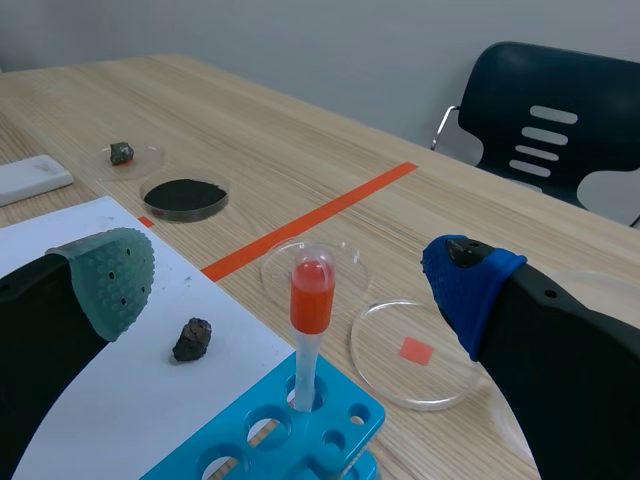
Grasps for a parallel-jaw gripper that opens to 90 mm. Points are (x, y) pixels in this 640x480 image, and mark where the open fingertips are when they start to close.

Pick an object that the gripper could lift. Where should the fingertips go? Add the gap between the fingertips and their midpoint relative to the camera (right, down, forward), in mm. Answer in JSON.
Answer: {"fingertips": [[188, 233], [194, 204]], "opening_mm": 50, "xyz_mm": [-130, -19, 376]}

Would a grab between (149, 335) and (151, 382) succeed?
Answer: No

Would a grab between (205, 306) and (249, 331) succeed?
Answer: No

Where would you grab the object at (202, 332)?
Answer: [[176, 332], [216, 360]]

